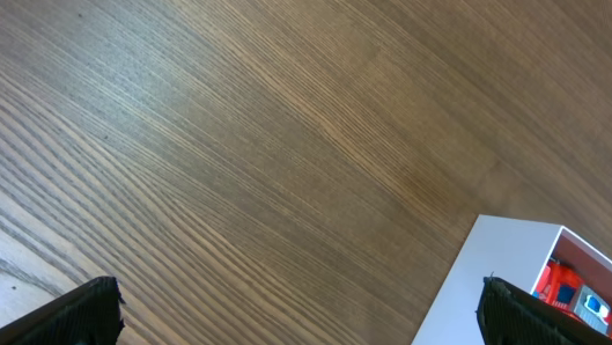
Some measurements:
Question: which one closer to camera, the point at (265, 32) or the point at (530, 22)? Reply in plain English.
Answer: The point at (265, 32) is nearer.

Question: which one closer to camera, the point at (32, 171) or the point at (295, 336)? Reply in plain English.
Answer: The point at (32, 171) is nearer.

Question: which one closer to camera, the point at (112, 42) or the point at (404, 89)? Reply in plain English.
Answer: The point at (112, 42) is nearer.

Question: Where along the depth axis is the point at (199, 36), counting from the camera? Reply in plain English.
Answer: 12.2 inches from the camera.

